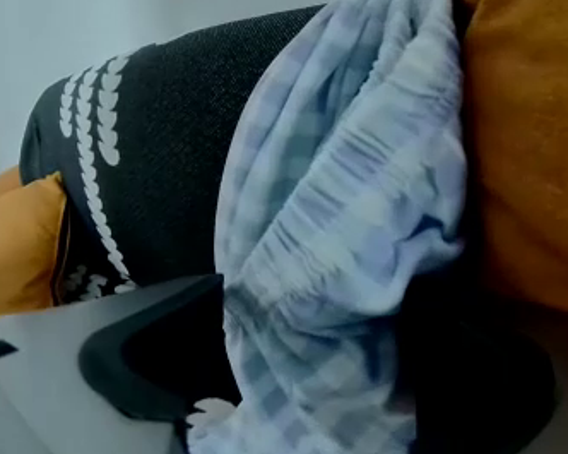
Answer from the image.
<question>Checking: how far is pixel (147, 81) from my camera right now?</question>
<answer>14.9 cm</answer>
<question>How far from the camera would you say pixel (396, 117) is?</question>
<answer>6.7 cm</answer>
<question>Is pixel (84, 38) nearer to the camera than pixel (459, 230), or the other way round?</question>
<answer>pixel (459, 230)</answer>
<question>Who's closer to the camera, pixel (151, 103) or pixel (390, 259)?</question>
<answer>pixel (390, 259)</answer>
